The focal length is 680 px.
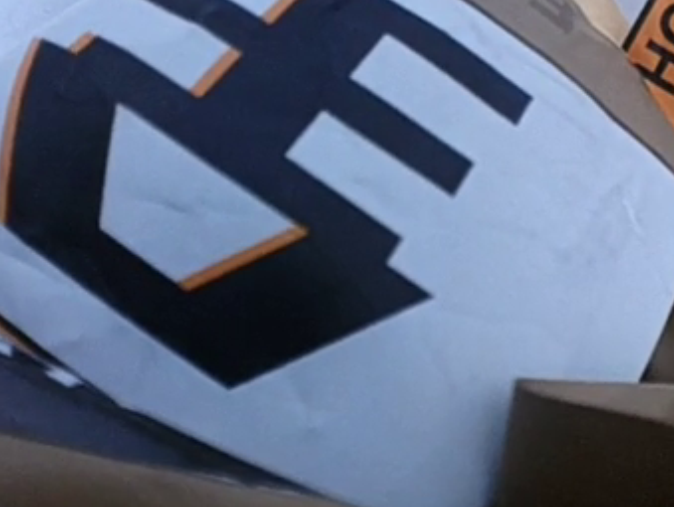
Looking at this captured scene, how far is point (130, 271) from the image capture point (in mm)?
56

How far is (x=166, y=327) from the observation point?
0.055 metres

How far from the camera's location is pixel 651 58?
0.082 metres

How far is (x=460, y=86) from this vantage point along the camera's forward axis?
65 mm

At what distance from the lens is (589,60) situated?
7.3cm

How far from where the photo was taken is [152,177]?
5.9 cm

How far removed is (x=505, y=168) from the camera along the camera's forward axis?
0.207 ft

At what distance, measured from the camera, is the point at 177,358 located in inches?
2.10

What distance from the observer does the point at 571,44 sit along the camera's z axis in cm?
7.4
